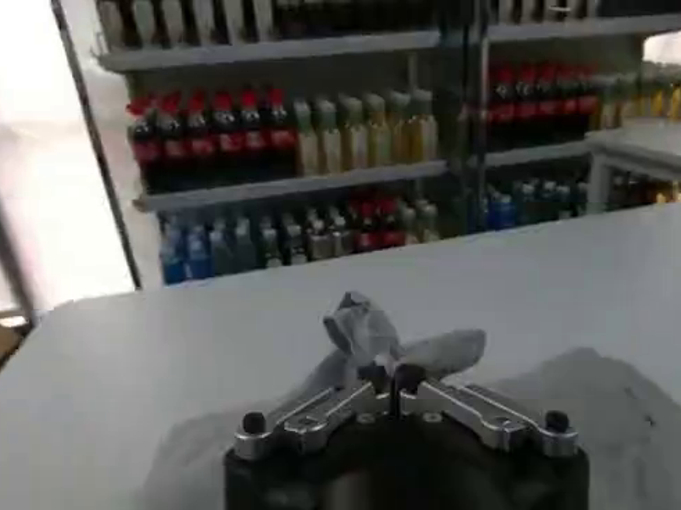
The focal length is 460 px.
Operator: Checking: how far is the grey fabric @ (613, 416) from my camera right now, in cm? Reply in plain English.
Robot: The grey fabric @ (613, 416) sits 29 cm from the camera.
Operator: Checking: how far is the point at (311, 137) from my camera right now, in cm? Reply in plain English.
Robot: The point at (311, 137) sits 129 cm from the camera.
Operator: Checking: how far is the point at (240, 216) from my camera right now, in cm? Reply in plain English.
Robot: The point at (240, 216) sits 147 cm from the camera.
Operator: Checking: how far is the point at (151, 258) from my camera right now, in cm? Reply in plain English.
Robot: The point at (151, 258) sits 154 cm from the camera.
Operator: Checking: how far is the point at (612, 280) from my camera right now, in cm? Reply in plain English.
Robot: The point at (612, 280) sits 49 cm from the camera.
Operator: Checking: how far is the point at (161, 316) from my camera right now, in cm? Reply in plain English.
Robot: The point at (161, 316) sits 51 cm from the camera.
